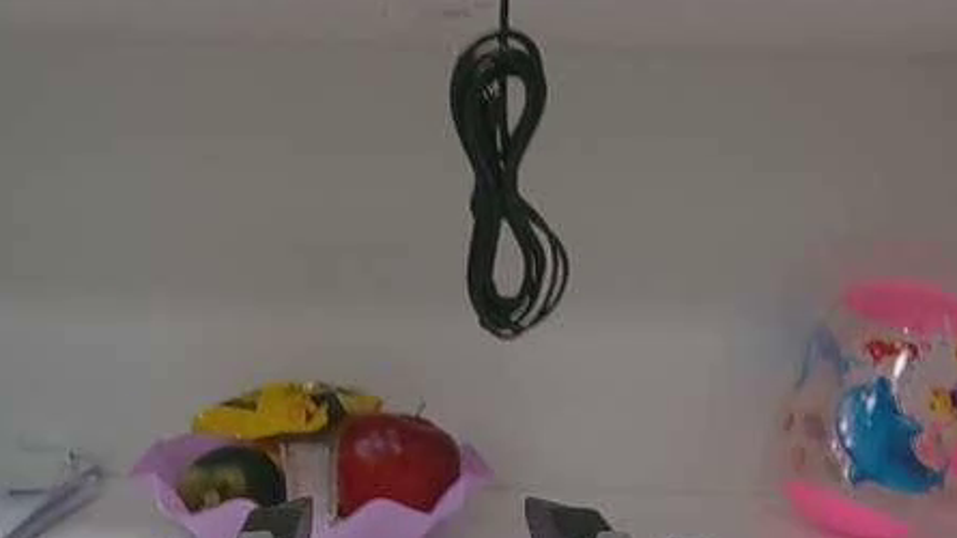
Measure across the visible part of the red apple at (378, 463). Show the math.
Real span ≈ 7.8 cm
Edge pixels: (334, 467), (460, 458)
Span in the image = √((460 − 334)² + (467 − 458)²) = 126 px
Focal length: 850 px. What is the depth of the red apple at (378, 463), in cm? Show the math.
Distance = focal length × real span / span in the image = 850 × 7.8 / 126 = 52.6 cm
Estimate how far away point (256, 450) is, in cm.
51.4
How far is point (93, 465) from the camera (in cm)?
64.1
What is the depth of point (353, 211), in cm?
62.1
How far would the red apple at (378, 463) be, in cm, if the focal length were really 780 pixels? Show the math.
Distance = focal length × real span / span in the image = 780 × 7.8 / 126 = 48.3 cm
